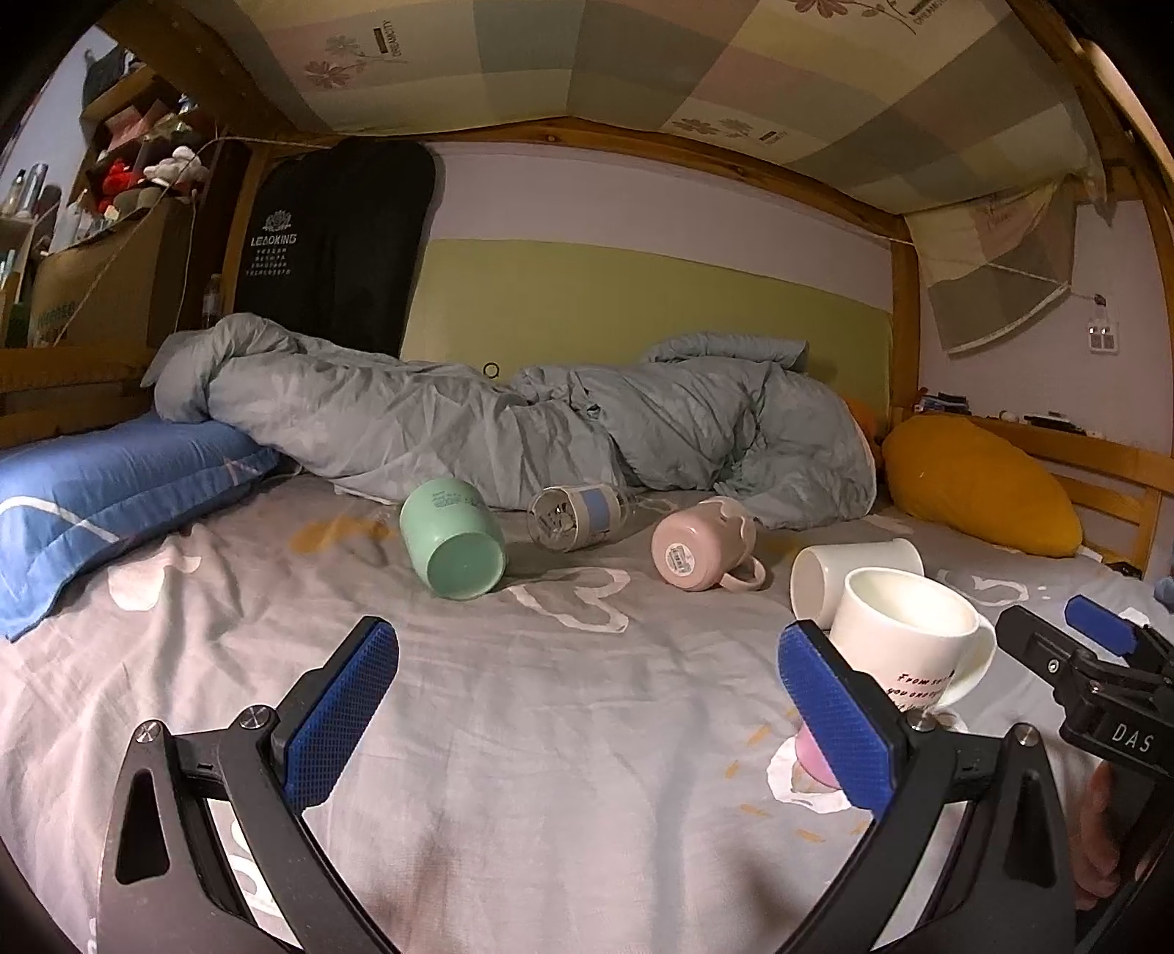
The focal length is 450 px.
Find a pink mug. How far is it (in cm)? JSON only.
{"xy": [706, 541], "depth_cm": 41.3}
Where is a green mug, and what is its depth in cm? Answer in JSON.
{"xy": [450, 531], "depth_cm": 35.6}
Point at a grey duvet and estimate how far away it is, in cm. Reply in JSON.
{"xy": [715, 412], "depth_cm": 82.5}
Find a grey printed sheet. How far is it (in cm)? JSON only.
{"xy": [556, 776], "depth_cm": 18.2}
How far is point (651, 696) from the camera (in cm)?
25.7
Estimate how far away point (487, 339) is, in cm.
103.7
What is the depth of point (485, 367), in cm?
105.1
